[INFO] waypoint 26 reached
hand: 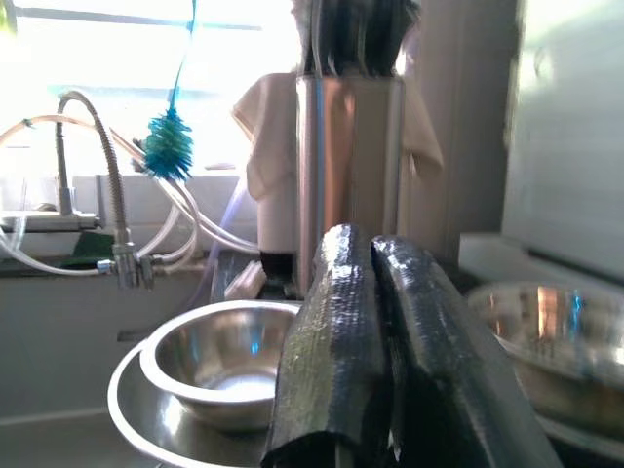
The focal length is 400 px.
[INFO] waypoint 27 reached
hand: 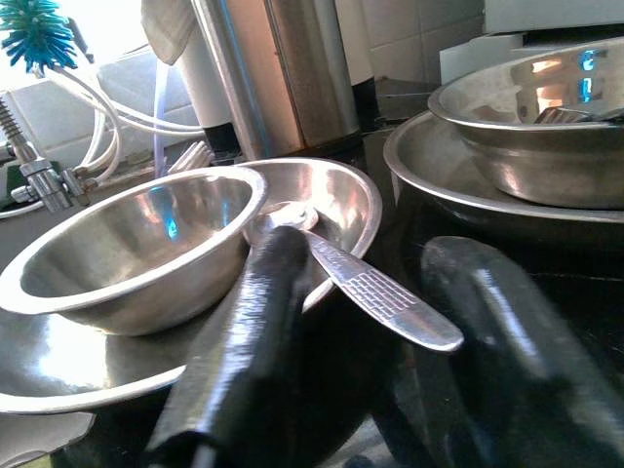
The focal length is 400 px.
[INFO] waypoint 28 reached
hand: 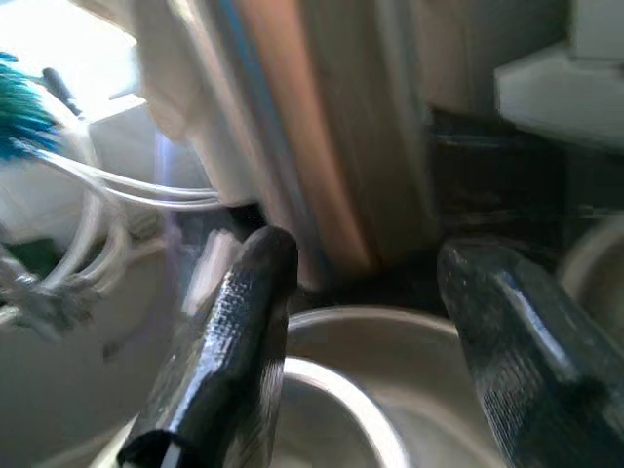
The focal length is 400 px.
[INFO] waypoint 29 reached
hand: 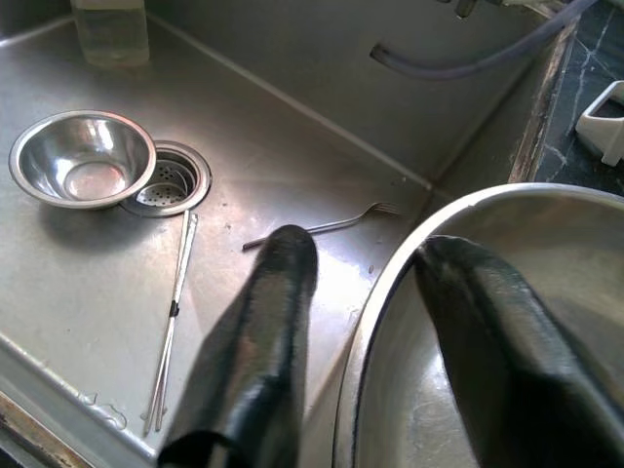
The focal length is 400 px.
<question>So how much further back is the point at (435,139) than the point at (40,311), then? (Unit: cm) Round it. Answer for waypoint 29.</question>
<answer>12 cm behind.</answer>
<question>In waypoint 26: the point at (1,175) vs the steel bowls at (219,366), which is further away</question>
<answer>It would be the point at (1,175).</answer>
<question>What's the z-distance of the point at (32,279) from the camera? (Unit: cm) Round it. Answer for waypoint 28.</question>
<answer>29 cm, roughly.</answer>
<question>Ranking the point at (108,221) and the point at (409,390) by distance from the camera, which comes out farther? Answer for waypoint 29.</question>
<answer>The point at (108,221), I'd say.</answer>
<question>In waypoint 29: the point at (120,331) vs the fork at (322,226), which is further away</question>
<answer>That's the fork at (322,226).</answer>
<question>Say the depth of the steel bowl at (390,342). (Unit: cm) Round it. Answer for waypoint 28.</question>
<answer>I'd estimate 18 cm.</answer>
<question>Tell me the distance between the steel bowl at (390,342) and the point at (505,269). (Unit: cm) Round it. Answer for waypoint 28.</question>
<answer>It's about 11 cm.</answer>
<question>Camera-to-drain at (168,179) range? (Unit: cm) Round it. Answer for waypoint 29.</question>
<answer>The depth is 44 cm.</answer>
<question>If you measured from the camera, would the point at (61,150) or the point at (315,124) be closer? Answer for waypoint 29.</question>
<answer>The point at (61,150) is closest.</answer>
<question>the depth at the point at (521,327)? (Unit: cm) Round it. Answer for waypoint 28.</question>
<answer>Close to 6 cm.</answer>
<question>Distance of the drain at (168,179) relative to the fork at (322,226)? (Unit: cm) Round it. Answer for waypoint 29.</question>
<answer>Just about 18 cm.</answer>
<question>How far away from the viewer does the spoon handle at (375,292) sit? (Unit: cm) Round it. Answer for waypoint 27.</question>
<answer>About 10 cm from the camera.</answer>
